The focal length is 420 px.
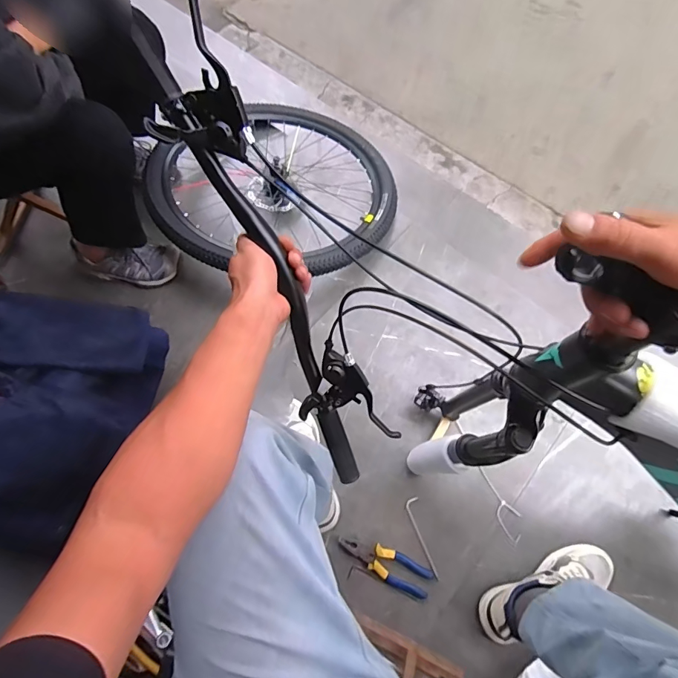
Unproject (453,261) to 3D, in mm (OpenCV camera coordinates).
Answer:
(303, -208, 1094)

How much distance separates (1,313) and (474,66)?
5.895ft

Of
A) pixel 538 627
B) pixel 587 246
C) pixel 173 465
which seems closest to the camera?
pixel 587 246

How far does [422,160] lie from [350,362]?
1254 mm

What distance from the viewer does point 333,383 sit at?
1.855 feet

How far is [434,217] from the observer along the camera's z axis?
134.8 centimetres

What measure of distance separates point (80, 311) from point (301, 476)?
0.537 m

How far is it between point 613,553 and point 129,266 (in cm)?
122.9

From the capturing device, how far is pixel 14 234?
111.0cm

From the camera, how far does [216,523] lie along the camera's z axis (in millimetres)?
408

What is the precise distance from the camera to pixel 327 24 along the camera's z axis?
1757 millimetres

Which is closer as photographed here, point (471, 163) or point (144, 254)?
point (144, 254)

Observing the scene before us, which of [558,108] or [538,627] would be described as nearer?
[538,627]

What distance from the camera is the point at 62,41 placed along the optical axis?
2.226ft

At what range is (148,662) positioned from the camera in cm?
75.1

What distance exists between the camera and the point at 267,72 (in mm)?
1493

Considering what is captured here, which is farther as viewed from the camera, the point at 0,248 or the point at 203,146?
the point at 0,248

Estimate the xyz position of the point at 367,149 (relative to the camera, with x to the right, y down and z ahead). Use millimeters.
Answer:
(83, -541, 1180)

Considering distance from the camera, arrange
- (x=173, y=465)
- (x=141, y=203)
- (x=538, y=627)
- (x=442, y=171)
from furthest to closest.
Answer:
(x=442, y=171)
(x=141, y=203)
(x=538, y=627)
(x=173, y=465)

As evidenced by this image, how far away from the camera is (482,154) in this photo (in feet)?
5.159

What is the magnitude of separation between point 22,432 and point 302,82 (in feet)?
5.160

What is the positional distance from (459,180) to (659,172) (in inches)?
29.62

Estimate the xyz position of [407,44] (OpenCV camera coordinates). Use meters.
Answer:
(0.285, -1.226, 1.714)
